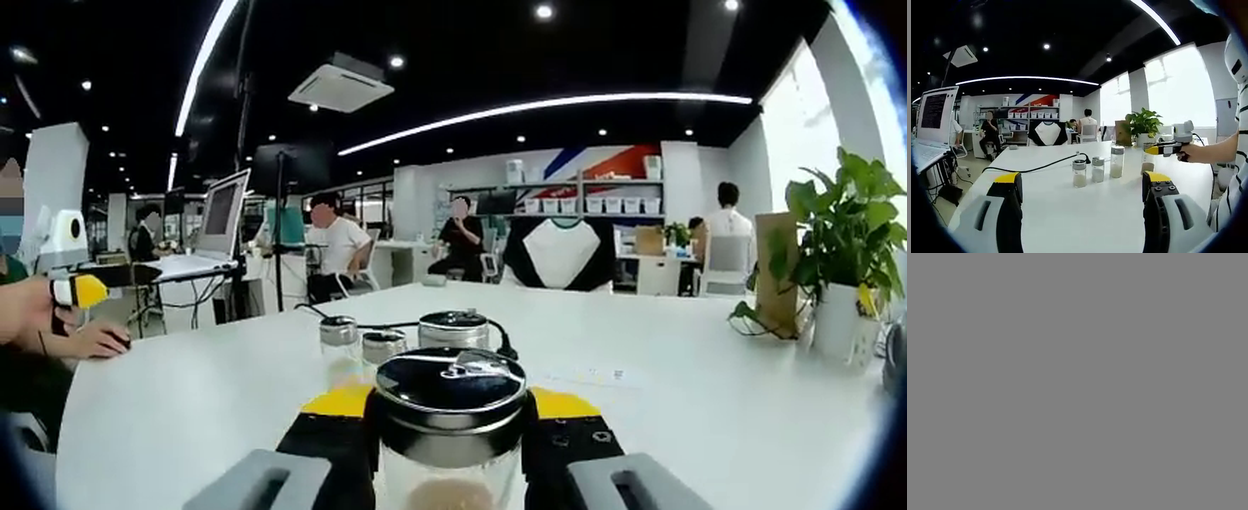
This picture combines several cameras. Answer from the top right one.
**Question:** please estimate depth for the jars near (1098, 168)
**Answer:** 35.8 cm.

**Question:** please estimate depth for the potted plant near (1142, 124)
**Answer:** 89.3 cm.

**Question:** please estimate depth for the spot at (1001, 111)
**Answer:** 296.6 cm.

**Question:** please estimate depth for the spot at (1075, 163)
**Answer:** 33.2 cm.

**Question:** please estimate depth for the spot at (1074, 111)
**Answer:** 574.3 cm.

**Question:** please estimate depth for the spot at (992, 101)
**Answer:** 395.4 cm.

